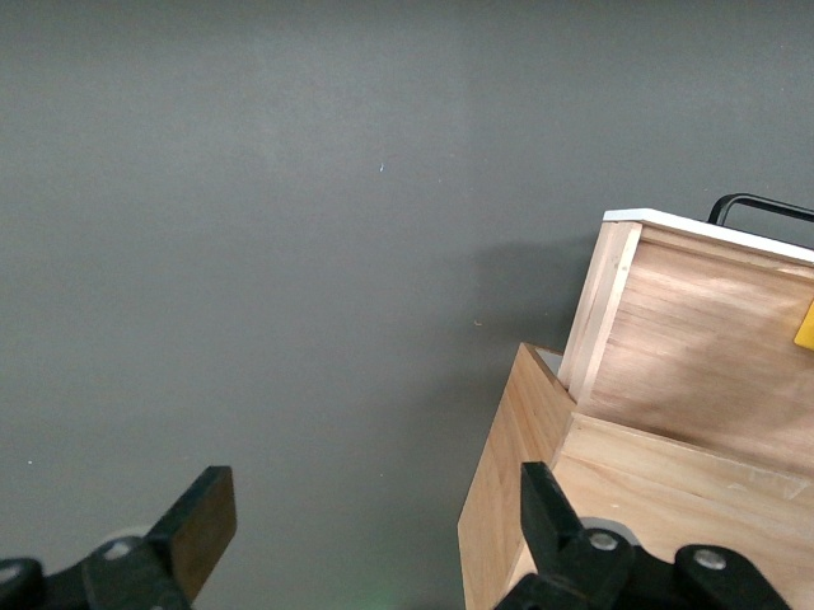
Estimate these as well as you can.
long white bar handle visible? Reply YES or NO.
NO
